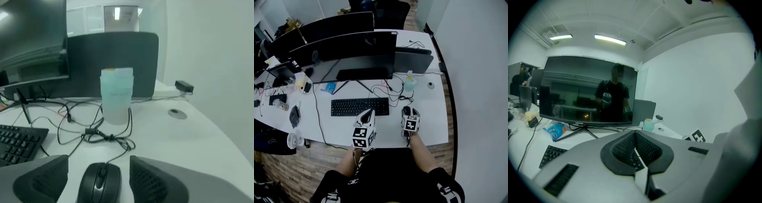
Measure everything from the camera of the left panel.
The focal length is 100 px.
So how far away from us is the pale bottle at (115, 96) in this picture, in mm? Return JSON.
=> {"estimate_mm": 224}
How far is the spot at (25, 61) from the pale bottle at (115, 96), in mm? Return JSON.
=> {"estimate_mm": 317}
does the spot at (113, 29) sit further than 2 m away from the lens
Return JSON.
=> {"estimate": true}
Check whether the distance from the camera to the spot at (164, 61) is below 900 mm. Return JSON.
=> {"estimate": false}
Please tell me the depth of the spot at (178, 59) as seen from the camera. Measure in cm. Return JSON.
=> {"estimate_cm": 160.0}
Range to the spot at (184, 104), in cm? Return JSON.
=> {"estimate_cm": 44.8}
